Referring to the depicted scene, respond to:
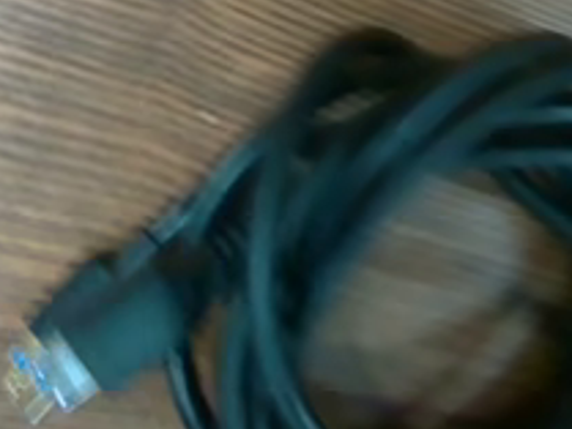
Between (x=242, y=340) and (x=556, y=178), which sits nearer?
(x=242, y=340)

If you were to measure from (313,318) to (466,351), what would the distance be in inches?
2.54

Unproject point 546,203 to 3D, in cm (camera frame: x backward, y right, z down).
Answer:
(-17.6, 5.3, -0.2)

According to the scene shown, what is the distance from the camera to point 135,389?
0.610 feet

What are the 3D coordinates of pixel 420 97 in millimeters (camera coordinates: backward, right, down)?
(-147, 23, -20)

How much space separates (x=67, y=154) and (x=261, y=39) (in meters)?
0.04

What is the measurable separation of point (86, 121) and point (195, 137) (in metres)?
0.02

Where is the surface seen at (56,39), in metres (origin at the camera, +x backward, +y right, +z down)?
(-0.164, -0.040, -0.031)

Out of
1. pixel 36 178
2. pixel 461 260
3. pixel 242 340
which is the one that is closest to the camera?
pixel 242 340

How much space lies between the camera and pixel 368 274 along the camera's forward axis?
0.628ft

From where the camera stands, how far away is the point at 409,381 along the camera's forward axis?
0.659 feet

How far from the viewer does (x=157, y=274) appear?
0.489ft

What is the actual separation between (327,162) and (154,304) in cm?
3.6

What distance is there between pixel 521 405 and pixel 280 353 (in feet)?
0.30

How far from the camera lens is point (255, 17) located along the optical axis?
17.1cm

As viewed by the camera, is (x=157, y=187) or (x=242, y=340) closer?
(x=242, y=340)

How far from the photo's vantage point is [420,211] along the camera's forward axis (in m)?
0.19

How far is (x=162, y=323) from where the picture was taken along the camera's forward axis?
5.86 inches

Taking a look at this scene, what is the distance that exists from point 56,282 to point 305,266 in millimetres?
54

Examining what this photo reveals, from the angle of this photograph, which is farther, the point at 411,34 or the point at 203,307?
the point at 411,34

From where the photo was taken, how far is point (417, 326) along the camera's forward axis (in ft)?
0.65

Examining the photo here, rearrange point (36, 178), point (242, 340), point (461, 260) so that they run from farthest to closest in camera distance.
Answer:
1. point (461, 260)
2. point (36, 178)
3. point (242, 340)

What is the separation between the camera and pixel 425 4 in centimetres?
17.8
